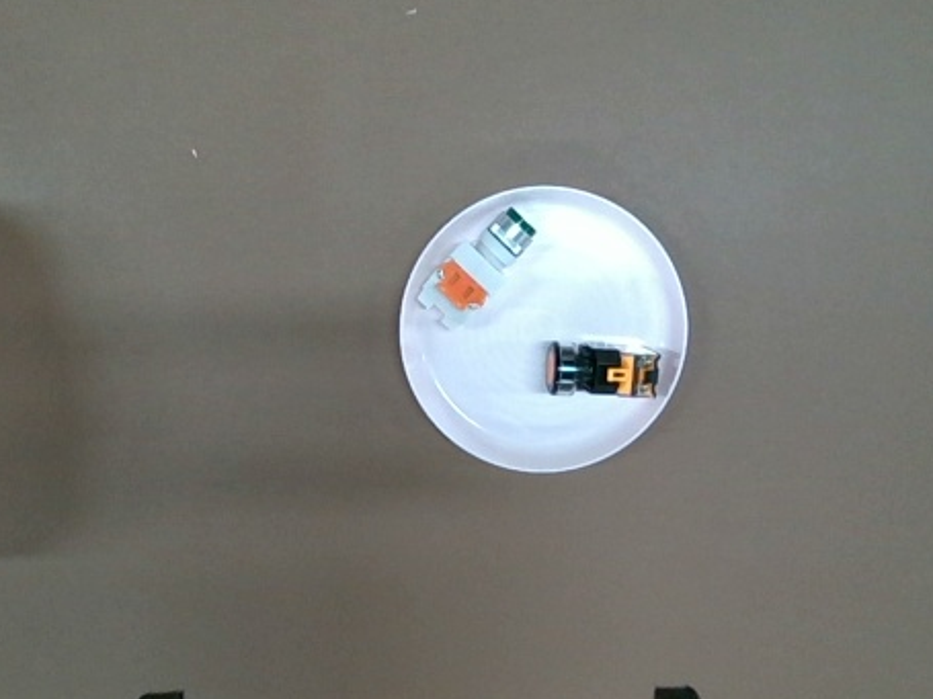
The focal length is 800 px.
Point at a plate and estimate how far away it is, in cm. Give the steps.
Location: (597, 279)
Opposite edges: (400, 330), (687, 330)
Apparent size = 687 - 400 = 287 px
True size ≈ 18.6 cm
Distance from the camera = focal length · true size / apparent size = 800 · 18.6 / 287 = 51.8 cm
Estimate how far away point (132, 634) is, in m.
0.597
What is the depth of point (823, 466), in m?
0.532
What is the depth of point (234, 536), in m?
0.574
